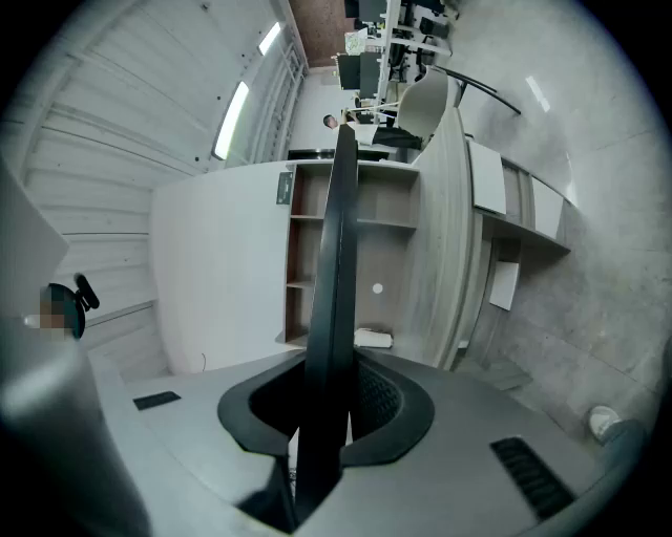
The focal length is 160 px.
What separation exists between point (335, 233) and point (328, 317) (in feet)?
0.186

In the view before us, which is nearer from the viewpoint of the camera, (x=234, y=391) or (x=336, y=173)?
(x=234, y=391)

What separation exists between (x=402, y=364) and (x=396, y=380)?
0.059 ft

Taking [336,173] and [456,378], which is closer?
[456,378]

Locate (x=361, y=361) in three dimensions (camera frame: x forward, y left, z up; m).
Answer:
(0.084, -0.015, -0.055)

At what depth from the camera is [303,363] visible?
0.294 feet

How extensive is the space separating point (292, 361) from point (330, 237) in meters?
0.084

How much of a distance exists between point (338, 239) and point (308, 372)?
8.9 cm

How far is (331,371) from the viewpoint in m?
0.087

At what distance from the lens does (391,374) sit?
6.6 centimetres

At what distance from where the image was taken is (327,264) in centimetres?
10.4

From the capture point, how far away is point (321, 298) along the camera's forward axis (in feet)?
0.324

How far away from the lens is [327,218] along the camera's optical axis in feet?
0.368

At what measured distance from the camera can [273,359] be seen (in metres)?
0.084

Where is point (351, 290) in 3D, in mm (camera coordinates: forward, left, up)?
(102, -10, -14)

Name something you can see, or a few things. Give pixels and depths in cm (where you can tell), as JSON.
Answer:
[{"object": "desk", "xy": [447, 241]}, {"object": "keyboard", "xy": [337, 263], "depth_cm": 10.4}]

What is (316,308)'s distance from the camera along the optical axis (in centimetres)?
9.7
